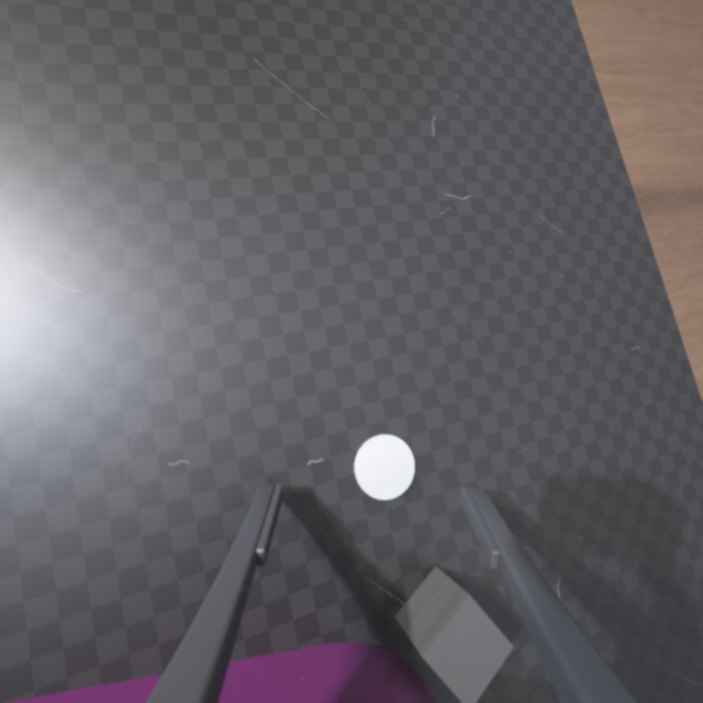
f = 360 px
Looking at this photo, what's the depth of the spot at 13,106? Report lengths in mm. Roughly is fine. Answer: Somewhere near 137 mm.
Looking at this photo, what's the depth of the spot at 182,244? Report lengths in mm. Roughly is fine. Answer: It's 145 mm away.
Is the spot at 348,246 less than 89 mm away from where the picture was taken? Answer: No
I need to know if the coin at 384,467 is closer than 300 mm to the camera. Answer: Yes
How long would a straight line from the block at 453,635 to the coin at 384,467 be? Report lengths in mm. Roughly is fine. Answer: That's roughly 59 mm.
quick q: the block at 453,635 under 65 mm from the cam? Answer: No
